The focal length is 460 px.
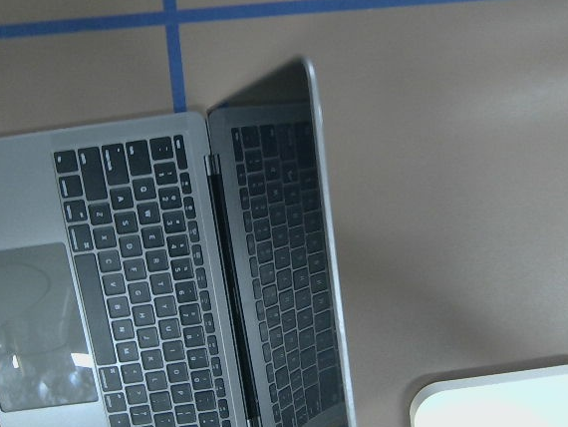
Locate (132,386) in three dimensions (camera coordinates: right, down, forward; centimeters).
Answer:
(-12.6, 14.4, 38.4)

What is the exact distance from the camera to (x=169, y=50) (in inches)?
13.72

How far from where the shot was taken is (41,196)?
354 millimetres

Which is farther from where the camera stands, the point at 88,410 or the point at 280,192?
the point at 88,410

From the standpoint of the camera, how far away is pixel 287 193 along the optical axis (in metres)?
0.363

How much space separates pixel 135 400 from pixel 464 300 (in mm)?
286

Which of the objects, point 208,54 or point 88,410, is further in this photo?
point 88,410

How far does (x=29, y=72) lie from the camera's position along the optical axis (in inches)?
13.78

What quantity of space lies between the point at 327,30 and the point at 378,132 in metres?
0.086

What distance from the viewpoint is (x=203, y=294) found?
37.2 centimetres

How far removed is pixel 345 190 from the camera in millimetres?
366

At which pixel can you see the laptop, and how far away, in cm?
(146, 298), 37.1 cm

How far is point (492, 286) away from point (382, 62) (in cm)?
20.2

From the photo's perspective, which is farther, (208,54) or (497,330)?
(497,330)

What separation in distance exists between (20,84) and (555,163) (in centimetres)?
42.1

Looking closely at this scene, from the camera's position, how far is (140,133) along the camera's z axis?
35.1 centimetres

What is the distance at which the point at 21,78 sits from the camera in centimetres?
35.1

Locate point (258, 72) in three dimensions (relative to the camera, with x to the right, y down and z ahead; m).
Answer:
(-0.019, -0.108, 0.352)
